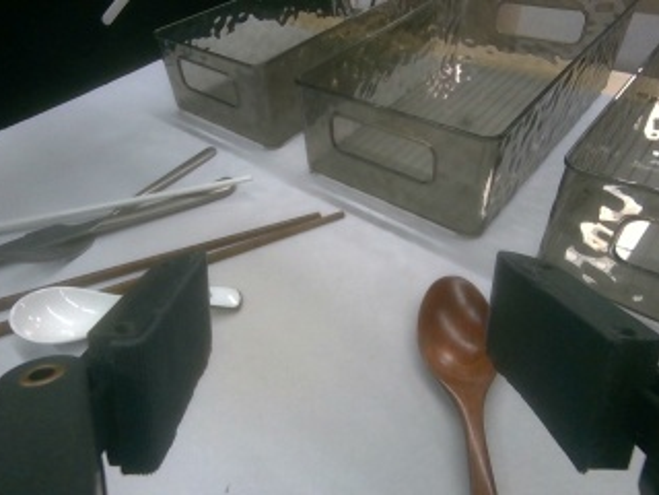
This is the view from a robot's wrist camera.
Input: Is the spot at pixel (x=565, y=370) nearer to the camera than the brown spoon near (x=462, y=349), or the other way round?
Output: the spot at pixel (x=565, y=370)
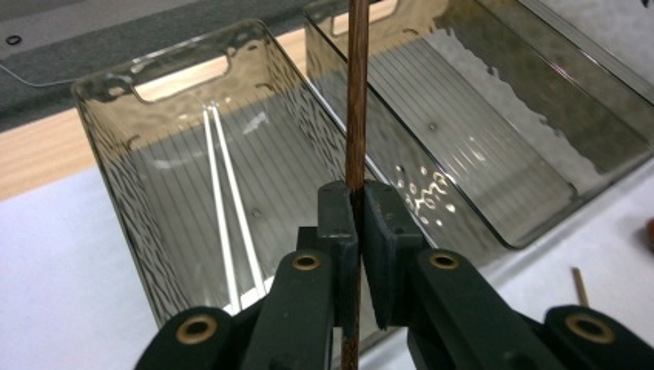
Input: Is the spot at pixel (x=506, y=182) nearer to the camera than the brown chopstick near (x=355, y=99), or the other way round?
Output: the brown chopstick near (x=355, y=99)
